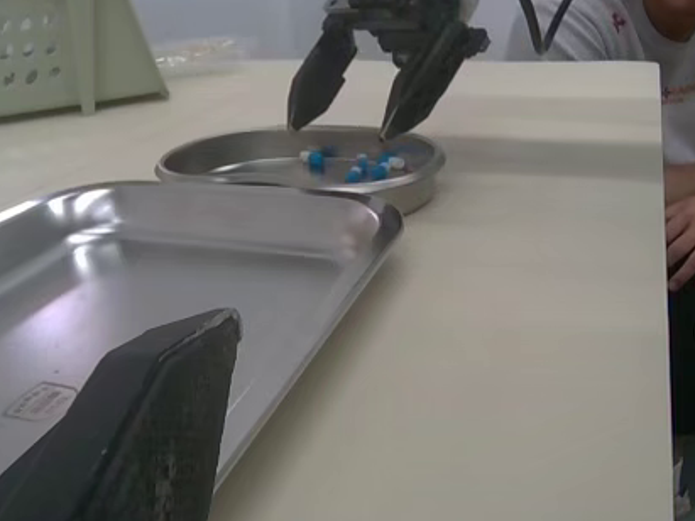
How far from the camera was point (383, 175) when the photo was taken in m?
0.408

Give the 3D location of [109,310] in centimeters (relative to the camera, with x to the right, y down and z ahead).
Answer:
(-10.2, 2.2, 29.8)

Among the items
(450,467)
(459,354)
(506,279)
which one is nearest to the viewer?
(450,467)

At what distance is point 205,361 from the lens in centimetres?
8.8

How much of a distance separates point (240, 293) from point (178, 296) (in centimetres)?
2.8

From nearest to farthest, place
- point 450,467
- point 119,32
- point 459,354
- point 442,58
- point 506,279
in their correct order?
point 450,467 → point 459,354 → point 506,279 → point 442,58 → point 119,32

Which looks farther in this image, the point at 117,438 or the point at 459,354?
the point at 459,354

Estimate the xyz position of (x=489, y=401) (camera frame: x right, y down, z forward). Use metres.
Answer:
(0.047, 0.047, 0.216)

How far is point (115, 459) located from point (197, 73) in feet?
2.511

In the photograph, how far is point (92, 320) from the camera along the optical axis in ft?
0.952

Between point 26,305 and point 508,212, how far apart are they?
238 millimetres

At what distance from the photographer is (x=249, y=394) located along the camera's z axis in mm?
196

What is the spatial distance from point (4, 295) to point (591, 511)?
0.273 m

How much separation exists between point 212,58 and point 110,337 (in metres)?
0.577

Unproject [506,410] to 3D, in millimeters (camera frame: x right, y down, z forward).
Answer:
(52, 49, 211)

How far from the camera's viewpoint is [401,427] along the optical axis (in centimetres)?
20.9

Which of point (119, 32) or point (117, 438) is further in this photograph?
point (119, 32)

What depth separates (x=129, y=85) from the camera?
643 mm

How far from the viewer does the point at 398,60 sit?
38.2 cm

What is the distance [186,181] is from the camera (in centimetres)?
36.2

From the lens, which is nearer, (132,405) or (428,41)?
(132,405)

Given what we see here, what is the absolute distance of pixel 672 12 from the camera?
81.7 centimetres

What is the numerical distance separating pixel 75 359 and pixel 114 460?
217mm
